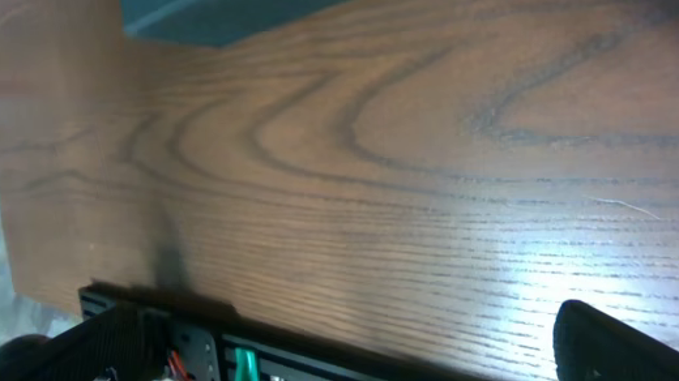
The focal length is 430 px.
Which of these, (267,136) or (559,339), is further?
(267,136)

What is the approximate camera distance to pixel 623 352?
71 mm

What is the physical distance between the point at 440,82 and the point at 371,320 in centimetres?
17.2

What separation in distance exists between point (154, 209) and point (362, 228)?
268mm

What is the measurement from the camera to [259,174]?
35.2 cm

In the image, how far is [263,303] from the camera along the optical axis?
1.236 ft

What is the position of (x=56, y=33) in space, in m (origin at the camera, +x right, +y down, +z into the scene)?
(-0.361, -0.201, 0.533)

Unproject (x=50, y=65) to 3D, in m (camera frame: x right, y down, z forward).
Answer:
(-0.386, -0.167, 0.559)

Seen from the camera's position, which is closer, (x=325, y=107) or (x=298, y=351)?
(x=325, y=107)

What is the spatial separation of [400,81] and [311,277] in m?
0.166

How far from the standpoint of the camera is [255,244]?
1.214 ft

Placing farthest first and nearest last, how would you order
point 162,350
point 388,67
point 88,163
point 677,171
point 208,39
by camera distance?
point 88,163
point 162,350
point 208,39
point 388,67
point 677,171

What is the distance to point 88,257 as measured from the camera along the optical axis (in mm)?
581

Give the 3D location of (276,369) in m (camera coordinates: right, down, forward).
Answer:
(-0.052, 0.147, 0.349)

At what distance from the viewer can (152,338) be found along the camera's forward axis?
425 millimetres

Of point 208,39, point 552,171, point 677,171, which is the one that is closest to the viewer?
point 677,171

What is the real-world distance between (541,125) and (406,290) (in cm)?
13.5

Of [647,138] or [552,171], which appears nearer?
[647,138]

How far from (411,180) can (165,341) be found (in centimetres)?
31.5

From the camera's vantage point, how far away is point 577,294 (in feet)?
0.731

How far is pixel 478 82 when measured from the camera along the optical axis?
0.235 meters

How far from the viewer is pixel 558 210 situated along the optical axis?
221 millimetres

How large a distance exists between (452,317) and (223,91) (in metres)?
0.254
